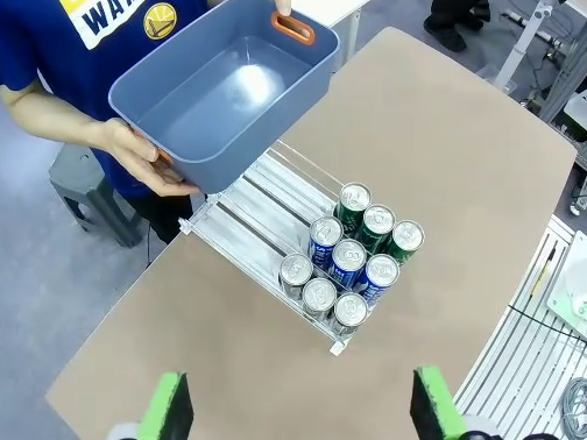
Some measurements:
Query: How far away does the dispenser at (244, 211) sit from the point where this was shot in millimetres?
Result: Around 801 mm.
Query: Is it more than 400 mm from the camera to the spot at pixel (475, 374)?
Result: yes
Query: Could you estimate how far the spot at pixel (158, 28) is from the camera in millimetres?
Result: Roughly 590 mm from the viewpoint.
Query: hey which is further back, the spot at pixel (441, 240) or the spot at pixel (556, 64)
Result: My answer is the spot at pixel (556, 64).
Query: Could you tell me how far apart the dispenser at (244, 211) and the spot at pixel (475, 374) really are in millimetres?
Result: ~602 mm
